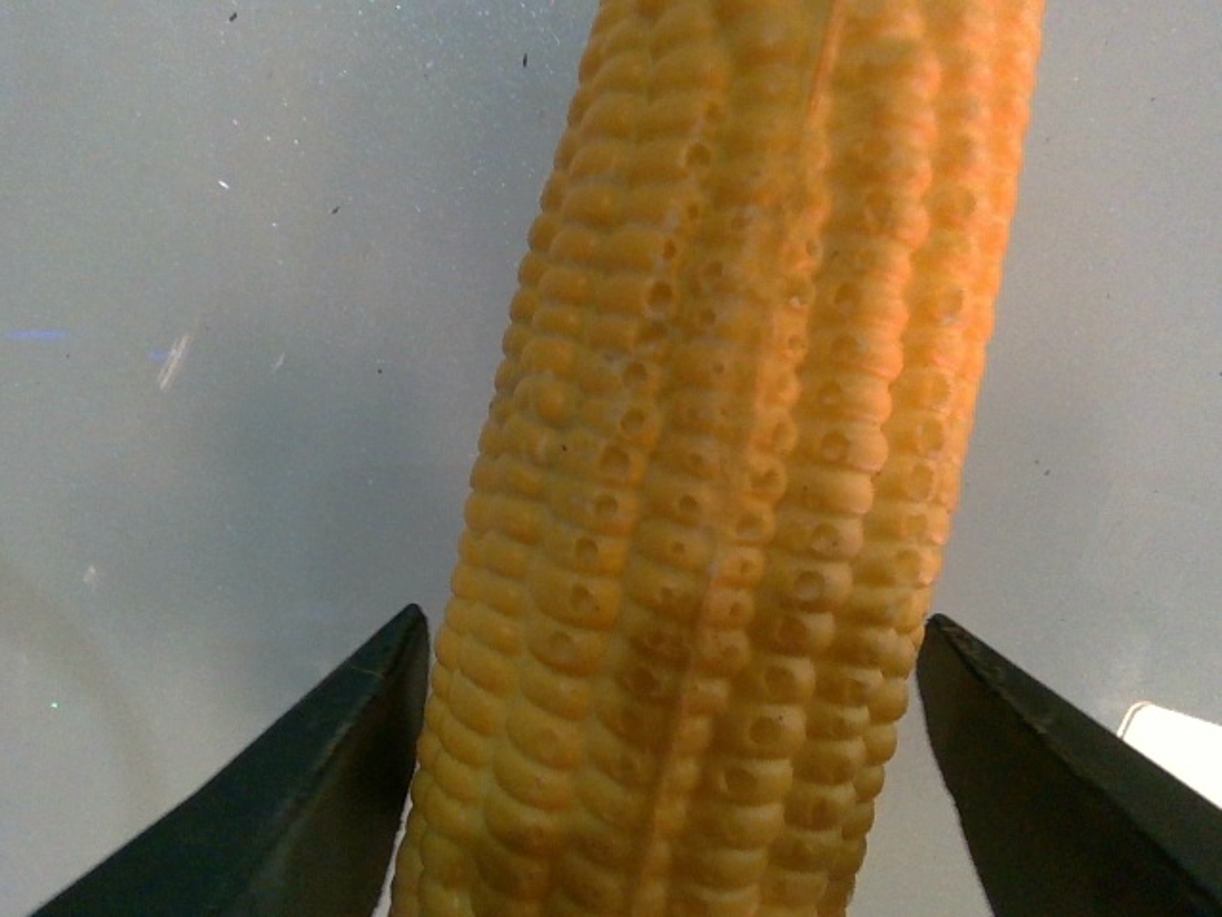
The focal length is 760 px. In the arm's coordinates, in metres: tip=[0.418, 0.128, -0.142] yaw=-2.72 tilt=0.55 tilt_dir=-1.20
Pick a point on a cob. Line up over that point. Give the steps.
Cob: at (726, 478)
Where the gripper would land: (671, 638)
Error right in the picture ≈ 0.001 m
Error up in the picture ≈ 0.022 m
Picture right, in the arm's axes = (cos(yaw), sin(yaw)) = (cos(-2.72), sin(-2.72)) = (-0.912, -0.409)
Picture up, in the arm's axes = (-sin(yaw), cos(yaw)) = (0.409, -0.912)
Move = error right · picture right + error up · picture up = 0.001 · (-0.912, -0.409) + 0.022 · (0.409, -0.912) = (0.008, -0.020) m
New position = tip + move = (0.418, 0.128) + (0.008, -0.020) = (0.426, 0.108) m
Length of the move = √(0.008² + (-0.020)²) = 0.022 m
Already lined up (within 0.02 m)? 0.022 ≥ 0.02, so no
